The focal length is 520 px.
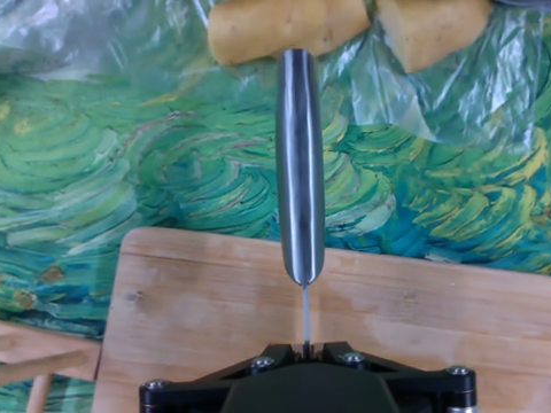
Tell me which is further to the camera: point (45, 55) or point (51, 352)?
point (45, 55)

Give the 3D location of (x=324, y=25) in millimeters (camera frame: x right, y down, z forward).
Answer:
(30, -116, 338)

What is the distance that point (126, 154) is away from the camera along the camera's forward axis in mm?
345

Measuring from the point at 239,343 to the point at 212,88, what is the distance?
0.17 m

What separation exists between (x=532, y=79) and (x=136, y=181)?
10.52 inches

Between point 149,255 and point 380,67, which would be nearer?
point 149,255

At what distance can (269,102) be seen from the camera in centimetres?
35.0

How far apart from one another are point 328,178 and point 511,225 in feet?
0.39

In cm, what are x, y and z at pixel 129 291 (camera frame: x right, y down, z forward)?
(-8.6, 4.9, 31.3)

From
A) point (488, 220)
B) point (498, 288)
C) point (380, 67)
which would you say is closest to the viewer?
point (498, 288)

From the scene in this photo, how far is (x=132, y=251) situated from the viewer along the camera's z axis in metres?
0.32

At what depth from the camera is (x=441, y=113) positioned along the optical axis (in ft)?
1.13

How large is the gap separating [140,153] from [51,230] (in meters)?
0.07

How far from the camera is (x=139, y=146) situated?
1.138 feet

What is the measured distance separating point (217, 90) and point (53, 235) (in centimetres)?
13.8

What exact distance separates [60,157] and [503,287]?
0.933 feet

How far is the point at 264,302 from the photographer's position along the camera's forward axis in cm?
31.0

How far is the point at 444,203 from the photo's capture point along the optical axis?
329 millimetres

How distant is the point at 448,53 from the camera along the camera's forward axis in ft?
1.14

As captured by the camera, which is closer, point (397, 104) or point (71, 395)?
point (71, 395)

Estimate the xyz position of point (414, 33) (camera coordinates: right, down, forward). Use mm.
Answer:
(87, -109, 332)

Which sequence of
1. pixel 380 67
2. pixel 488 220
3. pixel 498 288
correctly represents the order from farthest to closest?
pixel 380 67 > pixel 488 220 > pixel 498 288

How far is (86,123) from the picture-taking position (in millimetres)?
351
